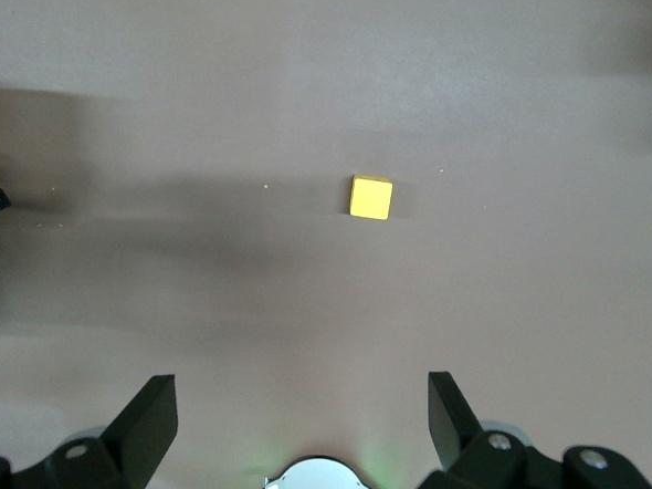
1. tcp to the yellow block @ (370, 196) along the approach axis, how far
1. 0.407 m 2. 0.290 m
1
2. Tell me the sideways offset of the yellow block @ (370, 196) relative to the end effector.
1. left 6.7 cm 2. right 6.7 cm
2
